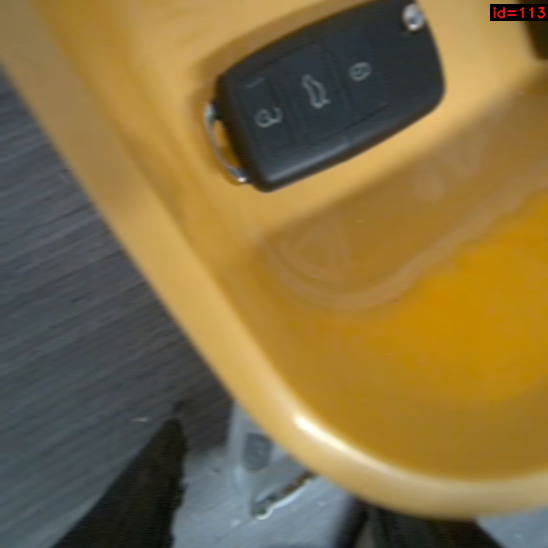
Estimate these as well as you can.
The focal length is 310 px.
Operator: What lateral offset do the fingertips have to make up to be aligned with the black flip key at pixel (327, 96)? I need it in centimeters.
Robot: right 1.5
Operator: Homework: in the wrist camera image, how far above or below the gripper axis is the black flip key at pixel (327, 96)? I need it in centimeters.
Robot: up 8.9
